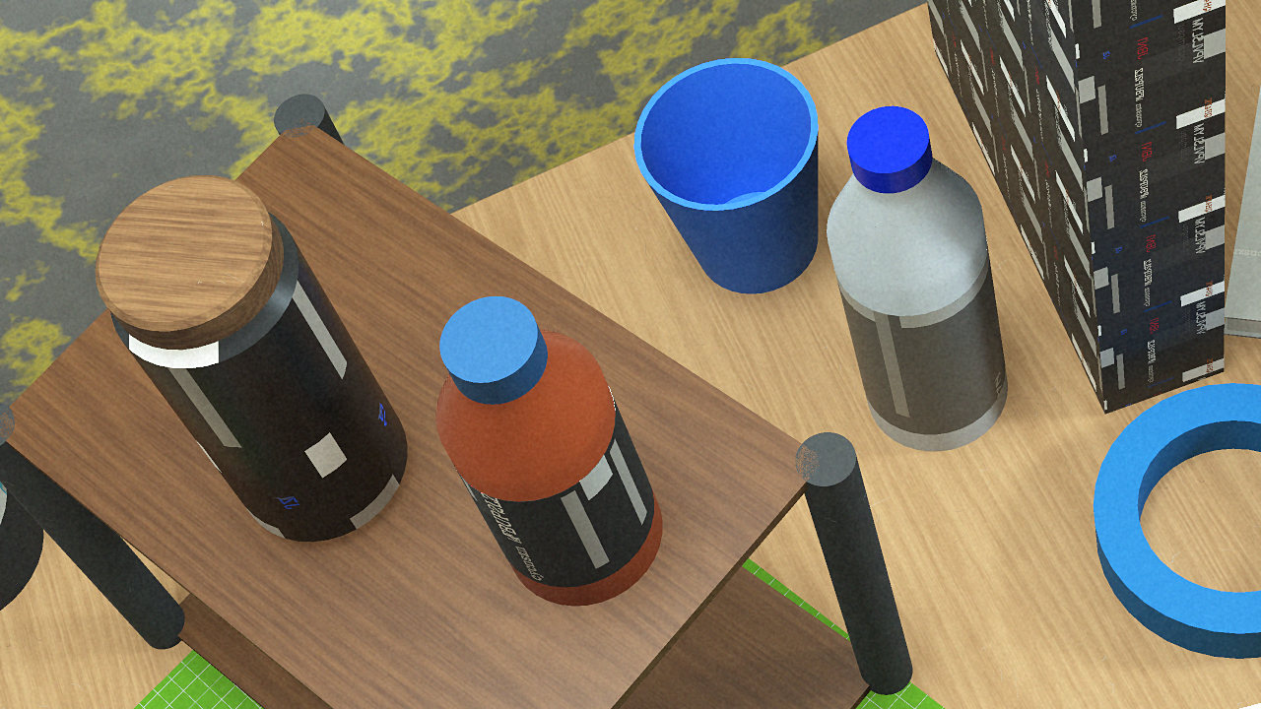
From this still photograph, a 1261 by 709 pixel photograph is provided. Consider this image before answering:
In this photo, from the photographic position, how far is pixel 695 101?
1.053 metres

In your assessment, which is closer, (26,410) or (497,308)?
(497,308)

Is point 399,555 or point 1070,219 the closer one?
point 399,555

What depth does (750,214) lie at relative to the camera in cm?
100.8

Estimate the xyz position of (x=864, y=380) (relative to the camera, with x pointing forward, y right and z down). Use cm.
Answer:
(100.5, 9.7, 1.1)

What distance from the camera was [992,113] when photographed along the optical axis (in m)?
1.023

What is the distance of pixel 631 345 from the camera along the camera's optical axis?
861 mm

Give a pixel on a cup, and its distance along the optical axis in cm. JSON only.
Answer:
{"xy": [733, 159], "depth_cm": 108.5}

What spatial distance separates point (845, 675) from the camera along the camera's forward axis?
971 mm

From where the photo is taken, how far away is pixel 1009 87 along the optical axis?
958mm

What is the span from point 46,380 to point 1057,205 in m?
0.394

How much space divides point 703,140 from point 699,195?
29mm

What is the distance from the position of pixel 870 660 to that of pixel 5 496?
38.8 cm

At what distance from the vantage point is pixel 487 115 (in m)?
1.413

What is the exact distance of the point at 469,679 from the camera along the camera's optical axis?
0.806 metres

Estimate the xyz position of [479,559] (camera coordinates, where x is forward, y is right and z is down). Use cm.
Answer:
(82.9, -5.2, 7.0)

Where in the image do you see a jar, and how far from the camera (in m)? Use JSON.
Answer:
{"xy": [251, 356], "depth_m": 0.742}

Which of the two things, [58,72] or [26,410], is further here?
[58,72]

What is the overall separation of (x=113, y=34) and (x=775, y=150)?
0.387m
